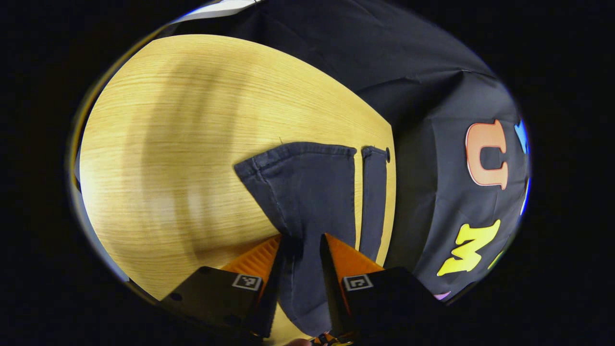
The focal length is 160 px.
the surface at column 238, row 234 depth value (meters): 0.103
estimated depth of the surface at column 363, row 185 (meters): 0.254
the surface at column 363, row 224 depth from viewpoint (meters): 0.261
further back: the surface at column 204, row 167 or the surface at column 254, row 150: surface at column 254, row 150
